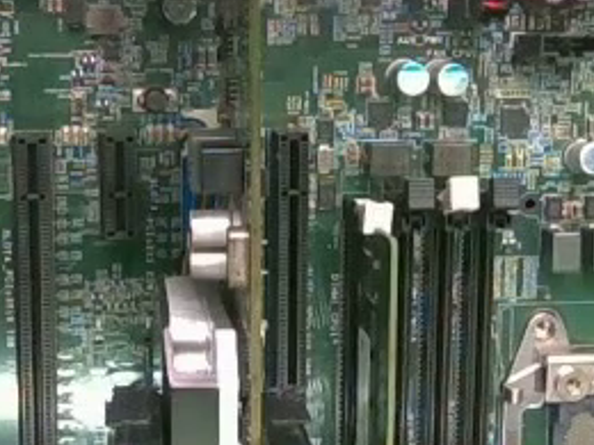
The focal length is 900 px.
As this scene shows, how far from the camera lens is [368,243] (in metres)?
0.214

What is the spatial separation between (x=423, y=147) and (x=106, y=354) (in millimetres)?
94

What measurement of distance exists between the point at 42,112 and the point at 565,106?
0.129 m

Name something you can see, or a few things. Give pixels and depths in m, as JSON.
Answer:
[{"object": "gpu", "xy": [202, 407], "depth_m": 0.136}]

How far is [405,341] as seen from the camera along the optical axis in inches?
9.27

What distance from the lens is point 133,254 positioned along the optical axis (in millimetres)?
220

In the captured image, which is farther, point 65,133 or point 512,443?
point 512,443

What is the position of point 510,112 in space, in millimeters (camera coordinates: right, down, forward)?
(52, -28, 232)

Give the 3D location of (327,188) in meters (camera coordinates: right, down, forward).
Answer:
(0.007, -0.009, 0.226)

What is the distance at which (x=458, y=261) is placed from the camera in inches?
9.24

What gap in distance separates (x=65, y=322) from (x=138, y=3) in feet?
0.263

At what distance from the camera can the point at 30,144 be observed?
0.206 metres

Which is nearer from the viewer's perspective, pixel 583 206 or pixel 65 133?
pixel 65 133

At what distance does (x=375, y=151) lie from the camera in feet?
0.731

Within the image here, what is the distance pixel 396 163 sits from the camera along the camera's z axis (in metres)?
0.224

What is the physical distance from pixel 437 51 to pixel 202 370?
119 mm

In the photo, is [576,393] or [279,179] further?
[576,393]

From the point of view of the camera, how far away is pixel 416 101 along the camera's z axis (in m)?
0.227
